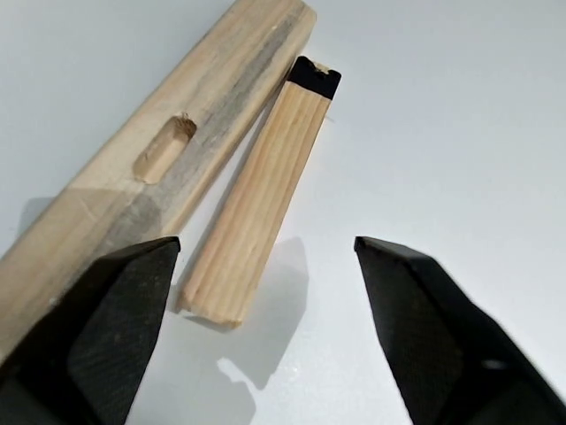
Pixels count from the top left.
<question>The spot at (262, 123) from the spot at (64, 236), distance?
a. 10.8 inches
b. 6.5 inches
c. 18.1 inches
d. 3.9 inches</question>
<answer>d.</answer>
<question>Looking at this photo, what's the depth of the spot at (232, 59)?
a. 31.8 inches
b. 4.8 inches
c. 9.0 inches
d. 16.9 inches</question>
<answer>b.</answer>
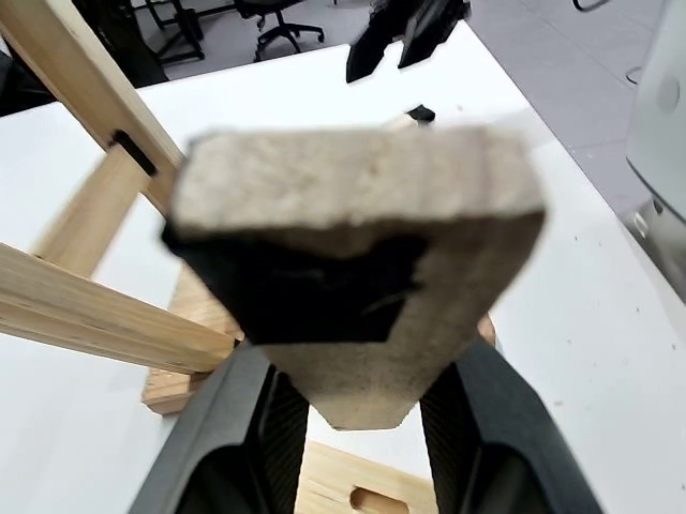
<question>The spot at (594, 254) from the spot at (576, 431), distance?
a. 11.1 inches
b. 5.7 inches
c. 21.5 inches
d. 41.7 inches</question>
<answer>b.</answer>
<question>Looking at this photo, what's the depth of the spot at (386, 470)?
a. 11.5 inches
b. 7.2 inches</question>
<answer>b.</answer>
